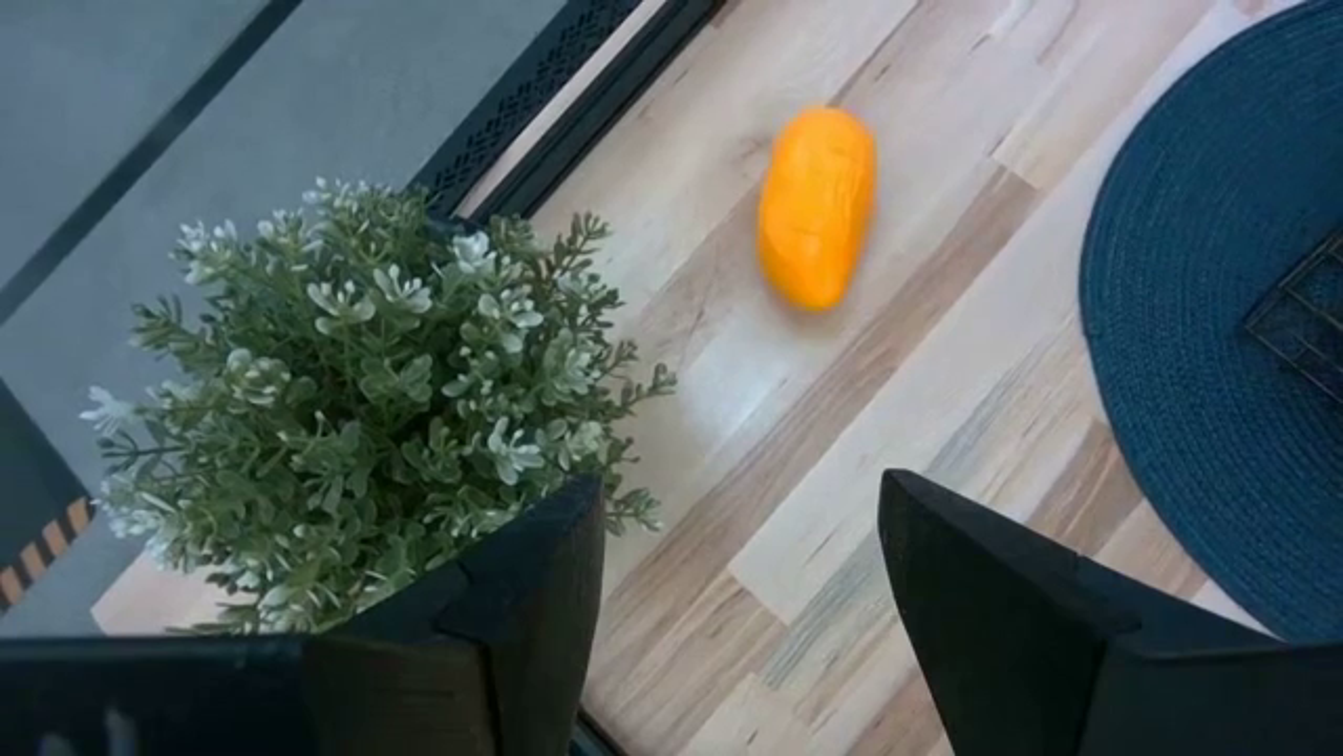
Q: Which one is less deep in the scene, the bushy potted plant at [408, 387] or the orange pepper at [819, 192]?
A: bushy potted plant
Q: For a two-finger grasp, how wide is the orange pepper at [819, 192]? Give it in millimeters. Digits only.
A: 56
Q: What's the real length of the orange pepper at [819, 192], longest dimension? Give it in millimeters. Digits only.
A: 107
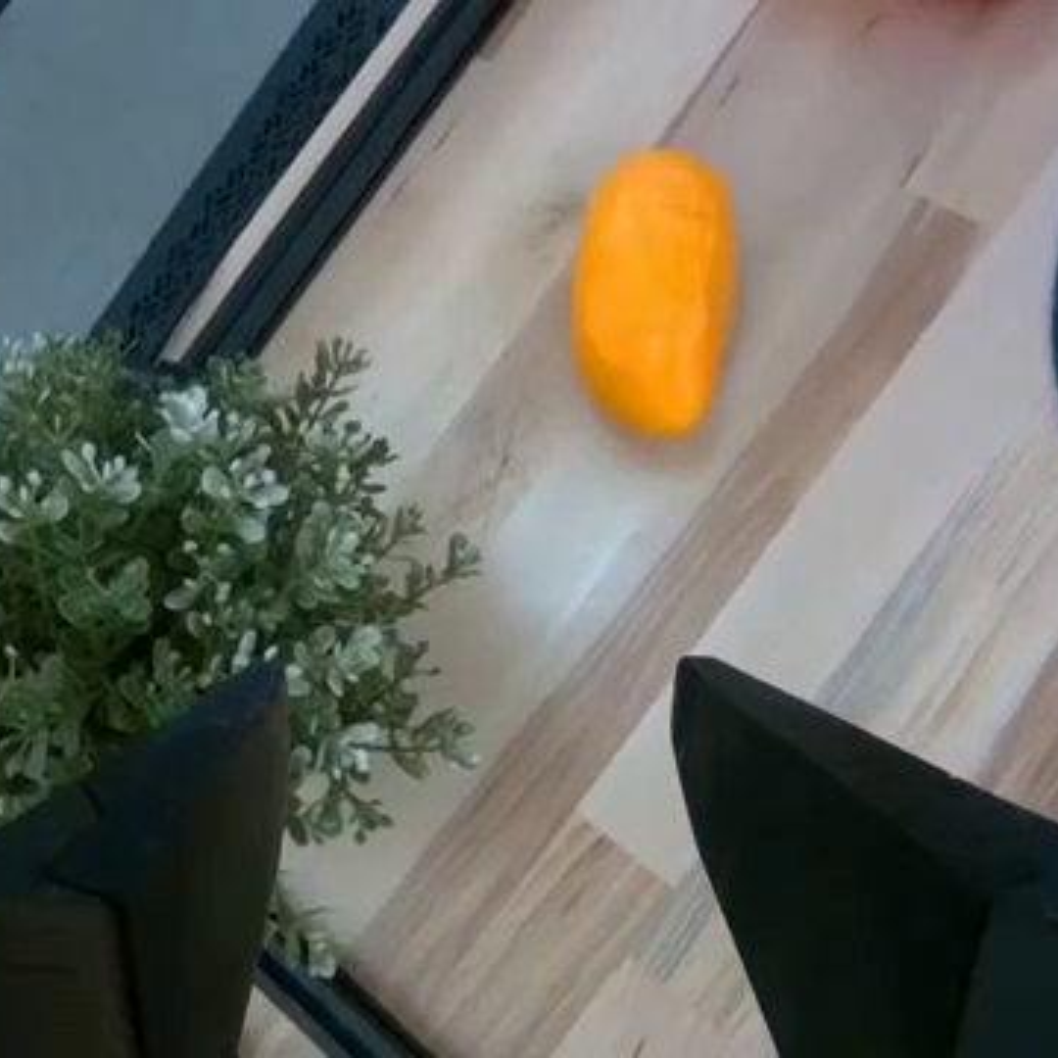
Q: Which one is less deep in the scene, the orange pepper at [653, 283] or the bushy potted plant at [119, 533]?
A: bushy potted plant
